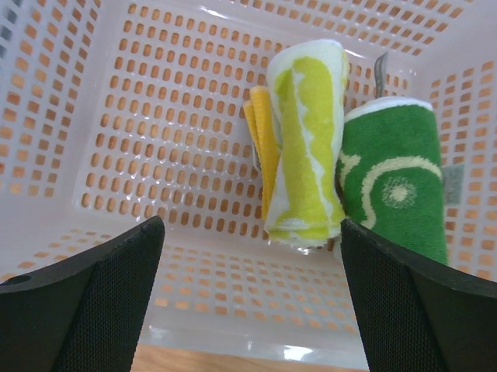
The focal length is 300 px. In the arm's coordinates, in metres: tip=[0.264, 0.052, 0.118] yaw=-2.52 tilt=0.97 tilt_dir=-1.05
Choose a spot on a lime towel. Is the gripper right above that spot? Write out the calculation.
Lime towel: pixel (307, 74)
Spot straight below the gripper: (234, 226)
Error right in the picture ≈ 0.041 m
Error up in the picture ≈ 0.101 m
Picture right, in the arm's axes = (cos(yaw), sin(yaw)) = (cos(-2.52), sin(-2.52)) = (-0.813, -0.582)
Picture up, in the arm's axes = (-sin(yaw), cos(yaw)) = (0.582, -0.813)
Move = error right × picture right + error up × picture up = 0.041 × (-0.813, -0.582) + 0.101 × (0.582, -0.813) = (0.025, -0.106) m
New position = tip + move = (0.264, 0.052) + (0.025, -0.106) = (0.289, -0.054) m
Length of the move = √(0.025² + (-0.106)²) = 0.109 m
Lined up (within 0.02 m)? 0.109 ≥ 0.02, so no
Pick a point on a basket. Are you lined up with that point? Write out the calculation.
Basket: pixel (123, 127)
Spot straight below the gripper: (234, 226)
Error right in the picture ≈ -0.088 m
Error up in the picture ≈ 0.076 m
Picture right, in the arm's axes = (cos(yaw), sin(yaw)) = (cos(-2.52), sin(-2.52)) = (-0.813, -0.582)
Picture up, in the arm's axes = (-sin(yaw), cos(yaw)) = (0.582, -0.813)
Move = error right × picture right + error up × picture up = -0.088 × (-0.813, -0.582) + 0.076 × (0.582, -0.813) = (0.116, -0.011) m
New position = tip + move = (0.264, 0.052) + (0.116, -0.011) = (0.380, 0.041) m
Length of the move = √(0.116² + (-0.011)²) = 0.117 m
Lined up (within 0.02 m)? 0.117 ≥ 0.02, so no
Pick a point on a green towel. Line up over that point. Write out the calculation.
Green towel: pixel (389, 172)
Spot straight below the gripper: (234, 226)
Error right in the picture ≈ 0.096 m
Error up in the picture ≈ 0.037 m
Picture right, in the arm's axes = (cos(yaw), sin(yaw)) = (cos(-2.52), sin(-2.52)) = (-0.813, -0.582)
Picture up, in the arm's axes = (-sin(yaw), cos(yaw)) = (0.582, -0.813)
Move = error right × picture right + error up × picture up = 0.096 × (-0.813, -0.582) + 0.037 × (0.582, -0.813) = (-0.057, -0.086) m
New position = tip + move = (0.264, 0.052) + (-0.057, -0.086) = (0.207, -0.034) m
Length of the move = √((-0.057)² + (-0.086)²) = 0.103 m
Lined up to begin with (within 0.02 m)? 0.103 ≥ 0.02, so no
